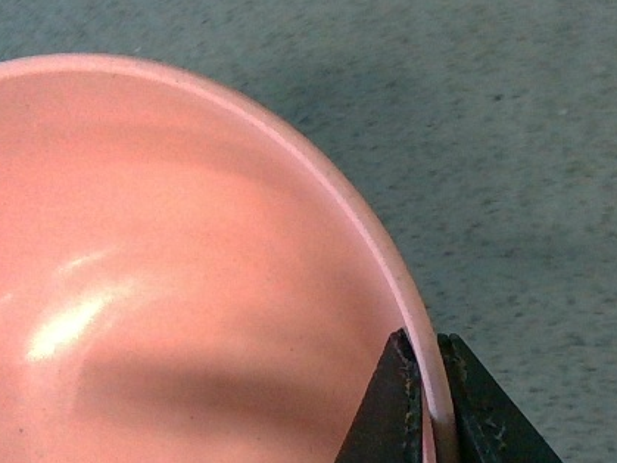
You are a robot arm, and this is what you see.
what is the distance from camera to pixel (455, 109) minus the distance to pixel (271, 248)
=> 0.128 m
How much larger is the depth of pixel (448, 11) than that of pixel (94, 198)?
=> 0.138 m
How far are pixel (94, 198) and pixel (271, 248) from each other?
=> 0.043 m
nearer the camera? pixel (89, 70) or pixel (64, 255)
=> pixel (89, 70)
how far away is pixel (448, 11) from pixel (89, 70)
=> 0.225 m
